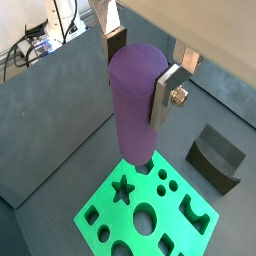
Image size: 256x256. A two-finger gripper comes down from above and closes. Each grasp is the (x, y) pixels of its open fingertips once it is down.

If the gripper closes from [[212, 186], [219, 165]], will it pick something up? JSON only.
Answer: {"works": true}

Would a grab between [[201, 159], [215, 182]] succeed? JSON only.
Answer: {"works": false, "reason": "finger_hits_object"}

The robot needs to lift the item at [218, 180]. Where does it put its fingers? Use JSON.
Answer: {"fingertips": [[210, 184], [219, 165]]}

